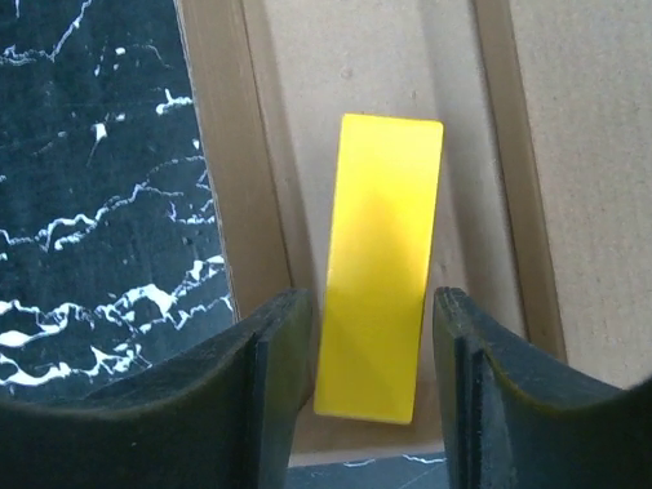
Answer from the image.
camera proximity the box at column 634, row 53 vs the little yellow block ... The box.
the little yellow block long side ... 9 cm.
